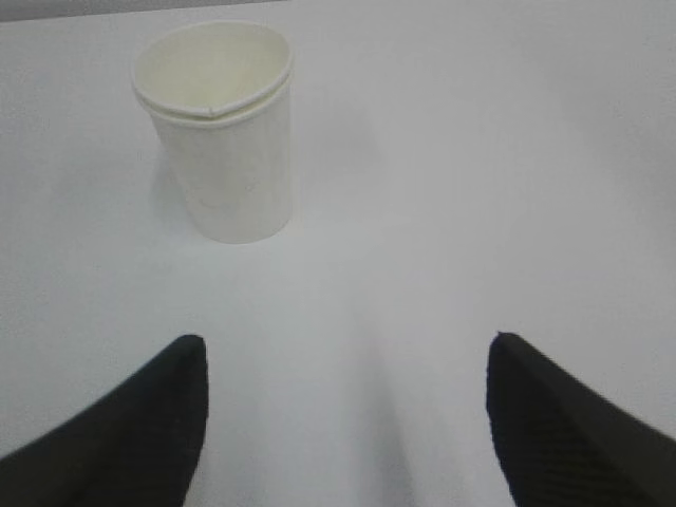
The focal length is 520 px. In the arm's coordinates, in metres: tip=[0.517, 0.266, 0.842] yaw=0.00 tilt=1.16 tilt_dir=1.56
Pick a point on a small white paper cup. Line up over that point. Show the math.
Small white paper cup: at (220, 131)
Spot straight below the gripper: (339, 504)
Gap right in the image ≈ -0.049 m
Gap up in the image ≈ 0.108 m
Image right, in the arm's axes = (cos(yaw), sin(yaw)) = (cos(0.00), sin(0.00)) = (1.000, 0.000)
Image up, in the arm's axes = (-sin(yaw), cos(yaw)) = (0.000, 1.000)
Move = gap right * image right + gap up * image up = -0.049 * (1.000, 0.000) + 0.108 * (0.000, 1.000) = (-0.049, 0.108) m
Target = tip + move = (0.517, 0.266) + (-0.049, 0.108) = (0.468, 0.374) m
Distance to move = sqrt((-0.049)^2 + 0.108^2) = 0.119 m
Lined up already (within 0.02 m)? 0.119 >= 0.02, so no
